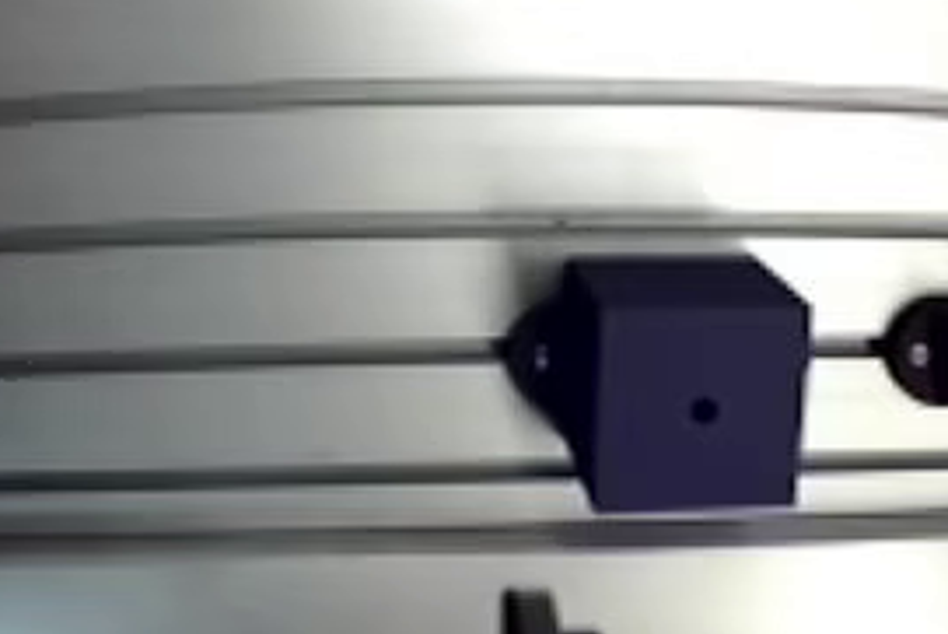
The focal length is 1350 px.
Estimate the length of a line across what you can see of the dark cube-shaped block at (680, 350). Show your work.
True size ~ 9.1 cm
Opposite edges: (680, 260), (680, 509)
Apparent size = 509 - 260 = 249 px
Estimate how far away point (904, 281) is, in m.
0.509
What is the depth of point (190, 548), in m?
0.535
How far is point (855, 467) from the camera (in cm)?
54.3
